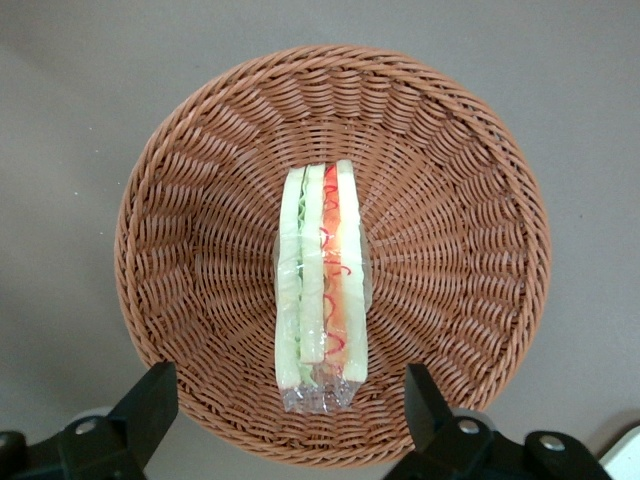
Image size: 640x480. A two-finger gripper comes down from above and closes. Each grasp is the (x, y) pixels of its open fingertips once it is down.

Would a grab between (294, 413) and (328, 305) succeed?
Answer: No

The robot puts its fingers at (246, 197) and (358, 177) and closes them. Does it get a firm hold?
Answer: No

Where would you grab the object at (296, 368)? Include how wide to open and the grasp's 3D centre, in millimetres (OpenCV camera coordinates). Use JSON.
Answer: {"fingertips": [[256, 280], [384, 261]], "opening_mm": 76, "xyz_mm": [-2, 15, 227]}

